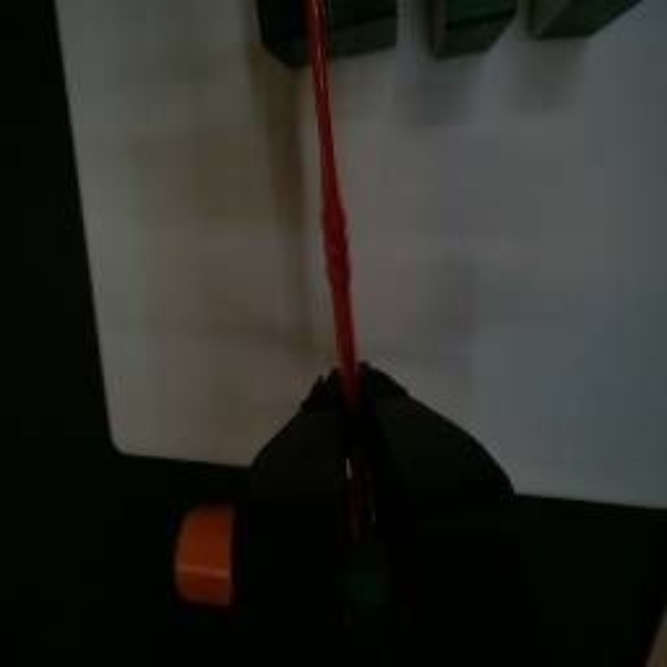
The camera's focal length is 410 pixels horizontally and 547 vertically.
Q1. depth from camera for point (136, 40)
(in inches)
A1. 7.1

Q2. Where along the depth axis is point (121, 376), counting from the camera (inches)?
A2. 8.6

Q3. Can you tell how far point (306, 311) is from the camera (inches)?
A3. 7.6

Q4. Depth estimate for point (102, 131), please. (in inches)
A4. 7.5

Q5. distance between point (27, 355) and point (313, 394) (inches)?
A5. 7.9

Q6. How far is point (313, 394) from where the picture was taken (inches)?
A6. 4.4

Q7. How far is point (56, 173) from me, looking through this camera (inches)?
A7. 7.8

